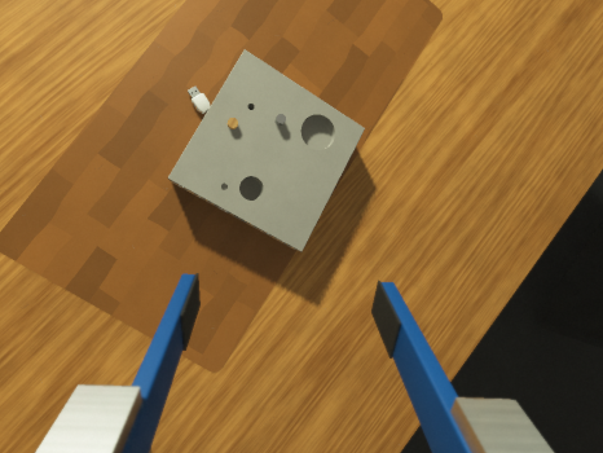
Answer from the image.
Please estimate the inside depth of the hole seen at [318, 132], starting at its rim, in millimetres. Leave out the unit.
11

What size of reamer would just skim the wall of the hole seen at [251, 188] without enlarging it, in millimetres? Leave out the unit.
29

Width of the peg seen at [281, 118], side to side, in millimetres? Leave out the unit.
12

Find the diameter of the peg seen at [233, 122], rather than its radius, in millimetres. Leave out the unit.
12

